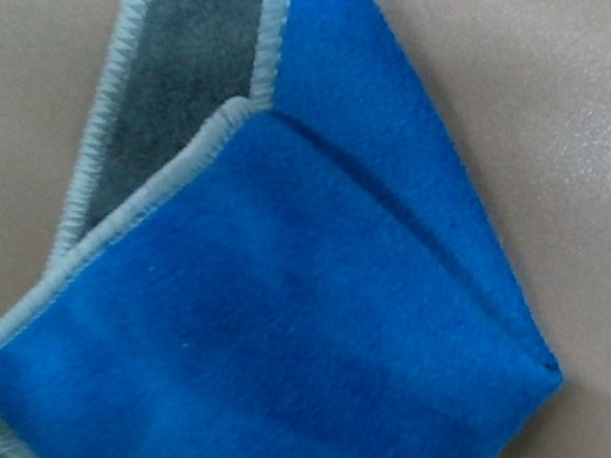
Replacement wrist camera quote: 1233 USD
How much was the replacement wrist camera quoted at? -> It was quoted at 1233 USD.
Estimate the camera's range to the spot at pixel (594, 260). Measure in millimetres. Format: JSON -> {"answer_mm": 156}
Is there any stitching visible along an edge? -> Yes, there is pale stitching along the edges.
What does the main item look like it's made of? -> It looks like a soft, short-napped fabric, possibly microfiber.
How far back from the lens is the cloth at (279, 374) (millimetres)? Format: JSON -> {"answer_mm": 172}
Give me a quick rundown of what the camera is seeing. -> A folded blue cloth with pale stitched edging lies on a plain beige-brown surface. Part of a dark grey area with the same edging shows at the upper left. No gripper fingers are visible.
